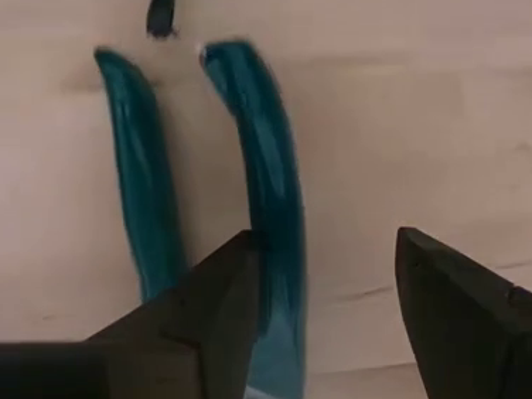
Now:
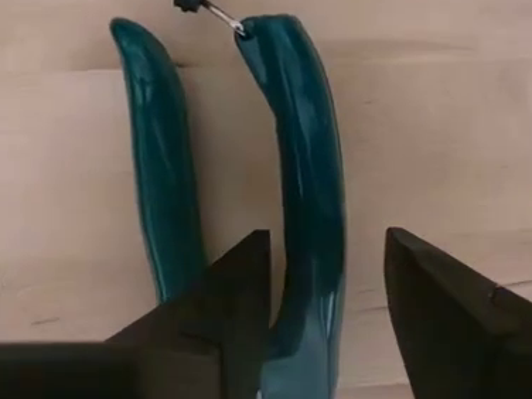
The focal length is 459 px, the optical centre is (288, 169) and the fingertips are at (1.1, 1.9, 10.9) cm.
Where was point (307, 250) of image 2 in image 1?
[273, 242]
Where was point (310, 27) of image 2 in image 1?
[267, 48]
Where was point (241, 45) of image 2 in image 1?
[205, 67]
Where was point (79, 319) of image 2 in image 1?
[71, 319]
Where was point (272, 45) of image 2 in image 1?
[230, 68]
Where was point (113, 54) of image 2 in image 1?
[98, 78]
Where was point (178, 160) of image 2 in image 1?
[157, 168]
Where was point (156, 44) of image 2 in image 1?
[133, 68]
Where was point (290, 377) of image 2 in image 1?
[264, 359]
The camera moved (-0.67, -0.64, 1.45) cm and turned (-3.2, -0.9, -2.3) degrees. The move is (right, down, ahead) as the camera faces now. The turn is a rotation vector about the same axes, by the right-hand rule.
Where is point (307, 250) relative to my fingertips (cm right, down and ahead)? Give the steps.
In image 1: (273, 242)
Lens distortion: small
Without the rotation = (273, 242) rotated by (3.2, 0.9, 2.3) degrees = (278, 215)
Parallax in y = 215 − 250 = -35 px
Pixels from centre = 215 − 169 = 46 px
Depth = (focal length × move down − pixels from centre × move ahead) ÷ parallax = (459 × (-0.64) − 46 × 1.45) ÷ (-35) = (-293.76 − 66.7) ÷ (-35) = -360.46 ÷ (-35) = 10.3 cm
Right of the camera = (x − centre x) × depth ÷ focal length = (307 − 288) × 10.3 ÷ 459 = 0.4 cm
Down from the camera = (y − centre y) × depth ÷ focal length = (250 − 169) × 10.3 ÷ 459 = 1.8 cm
From the fingertips = (right, down, depth) − fingertips = (0.4, 1.8, 10.3) − (1.1, 1.9, 10.9) = (-0.7, -0.1, -0.6) cm
Would the fingertips close on that exact spot? yes
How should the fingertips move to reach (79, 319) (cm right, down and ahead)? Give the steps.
In image 1: (71, 319)
Lens distortion: small
Without the rotation = (71, 319) rotated by (3.2, 0.9, 2.3) degrees = (78, 282)
Parallax in y = 282 − 319 = -37 px
Pixels from centre = 282 − 169 = 113 px
Depth = (focal length × move down − pixels from centre × move ahead) ÷ parallax = (459 × (-0.64) − 113 × 1.45) ÷ (-37) = (-293.76 − 163.85) ÷ (-37) = -457.61 ÷ (-37) = 12.4 cm
Right of the camera = (x − centre x) × depth ÷ focal length = (79 − 288) × 12.4 ÷ 459 = -5.6 cm
Down from the camera = (y − centre y) × depth ÷ focal length = (319 − 169) × 12.4 ÷ 459 = 4.1 cm
From the fingertips = (right, down, depth) − fingertips = (-5.6, 4.1, 12.4) − (1.1, 1.9, 10.9) = (-6.7, 2.2, 1.5) cm
Would the fingertips close on that exact spot? no
